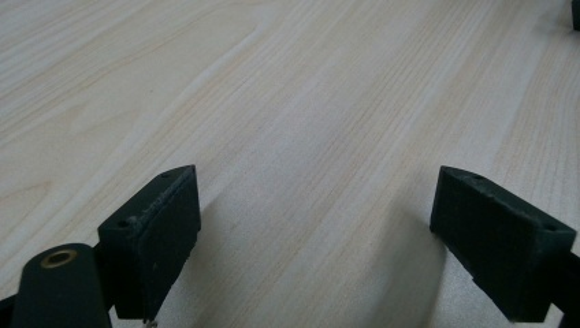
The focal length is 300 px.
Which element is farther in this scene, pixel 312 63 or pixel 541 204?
pixel 312 63

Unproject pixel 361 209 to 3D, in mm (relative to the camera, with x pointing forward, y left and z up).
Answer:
(104, -26, -16)

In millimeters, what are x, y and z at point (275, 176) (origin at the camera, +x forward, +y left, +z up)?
(110, 5, -5)

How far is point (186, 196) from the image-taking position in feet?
0.259

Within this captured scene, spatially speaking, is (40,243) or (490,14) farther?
(490,14)

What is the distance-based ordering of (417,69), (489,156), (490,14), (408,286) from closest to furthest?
(408,286)
(489,156)
(417,69)
(490,14)

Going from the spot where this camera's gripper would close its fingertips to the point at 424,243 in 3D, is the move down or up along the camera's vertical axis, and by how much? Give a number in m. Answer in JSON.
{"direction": "down", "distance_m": 0.020}

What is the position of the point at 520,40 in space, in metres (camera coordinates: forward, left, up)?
(0.148, -0.117, 0.062)

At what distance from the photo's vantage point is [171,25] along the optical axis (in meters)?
0.151

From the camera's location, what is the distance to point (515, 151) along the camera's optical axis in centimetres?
11.6

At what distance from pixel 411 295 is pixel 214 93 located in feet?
0.352

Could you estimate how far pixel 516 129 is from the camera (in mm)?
121

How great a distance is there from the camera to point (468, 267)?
7.6 cm

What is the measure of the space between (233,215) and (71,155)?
70 millimetres

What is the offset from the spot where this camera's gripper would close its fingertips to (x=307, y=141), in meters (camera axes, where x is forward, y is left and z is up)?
(0.005, 0.003, 0.015)

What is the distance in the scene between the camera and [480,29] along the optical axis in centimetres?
15.1

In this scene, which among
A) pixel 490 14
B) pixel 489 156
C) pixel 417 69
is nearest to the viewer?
pixel 489 156

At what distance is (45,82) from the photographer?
0.132m

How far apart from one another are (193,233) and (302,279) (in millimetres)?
37

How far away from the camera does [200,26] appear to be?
151 millimetres

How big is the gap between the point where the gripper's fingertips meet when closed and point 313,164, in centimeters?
0.6

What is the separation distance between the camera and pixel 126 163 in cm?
11.3

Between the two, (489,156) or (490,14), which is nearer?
(489,156)

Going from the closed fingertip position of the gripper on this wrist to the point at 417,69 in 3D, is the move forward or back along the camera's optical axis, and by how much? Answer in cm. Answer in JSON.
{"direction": "forward", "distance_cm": 2.5}

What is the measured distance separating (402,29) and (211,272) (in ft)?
0.474

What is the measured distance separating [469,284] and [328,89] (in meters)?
0.090

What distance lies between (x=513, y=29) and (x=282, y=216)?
155 mm
